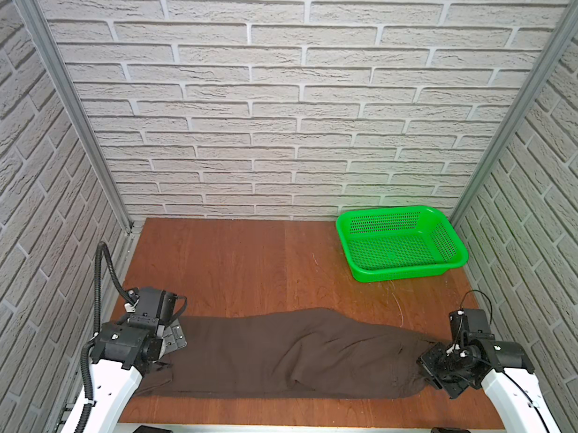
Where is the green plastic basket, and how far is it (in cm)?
(395, 242), 119.9 cm
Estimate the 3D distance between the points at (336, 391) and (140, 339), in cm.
53.8
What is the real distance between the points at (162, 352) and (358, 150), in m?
0.829
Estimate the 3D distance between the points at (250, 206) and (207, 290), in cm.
35.2
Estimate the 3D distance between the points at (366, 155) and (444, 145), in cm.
23.8
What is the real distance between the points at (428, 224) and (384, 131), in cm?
37.9
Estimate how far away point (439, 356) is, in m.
0.714
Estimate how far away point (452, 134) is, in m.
1.020
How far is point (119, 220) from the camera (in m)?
1.228
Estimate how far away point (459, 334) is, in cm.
64.7
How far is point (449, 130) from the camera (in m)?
1.014
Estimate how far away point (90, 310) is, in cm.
104.2
